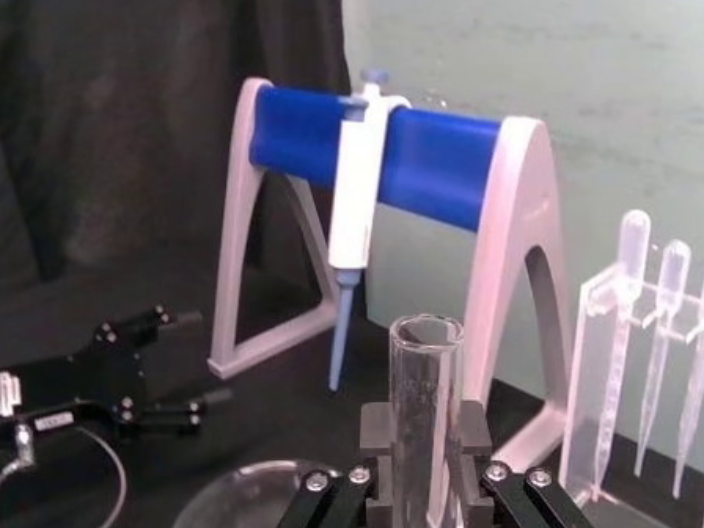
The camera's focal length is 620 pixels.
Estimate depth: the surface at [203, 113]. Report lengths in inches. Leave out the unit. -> 34.4
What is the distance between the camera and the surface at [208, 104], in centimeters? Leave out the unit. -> 87.2
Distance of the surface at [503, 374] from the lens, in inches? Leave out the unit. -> 39.2
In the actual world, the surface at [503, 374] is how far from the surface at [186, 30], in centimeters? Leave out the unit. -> 69.9
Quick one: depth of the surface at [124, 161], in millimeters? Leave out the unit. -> 842
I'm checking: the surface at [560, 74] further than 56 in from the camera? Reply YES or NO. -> NO.
